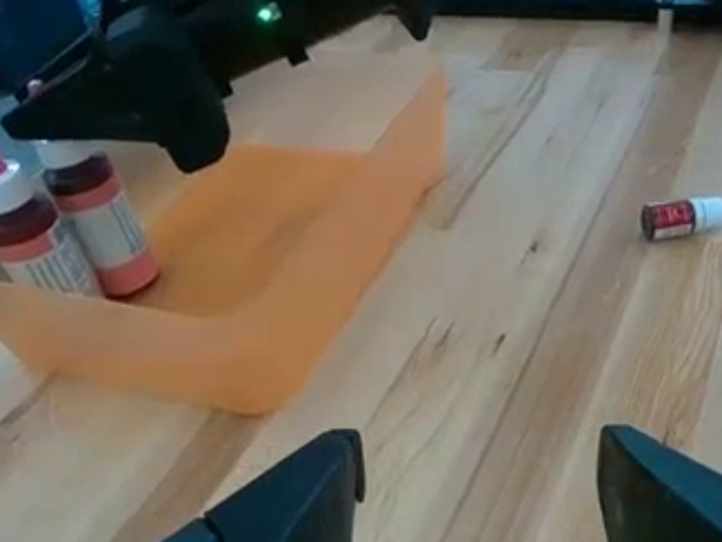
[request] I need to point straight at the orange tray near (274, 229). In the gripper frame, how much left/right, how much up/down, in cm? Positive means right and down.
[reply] (-9.7, 3.2)
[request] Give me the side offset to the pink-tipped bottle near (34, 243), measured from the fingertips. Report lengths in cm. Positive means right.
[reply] -19.2
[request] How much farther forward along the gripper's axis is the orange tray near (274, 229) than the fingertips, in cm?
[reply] 33.8
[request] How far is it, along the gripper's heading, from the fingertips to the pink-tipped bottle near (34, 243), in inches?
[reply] 9.4
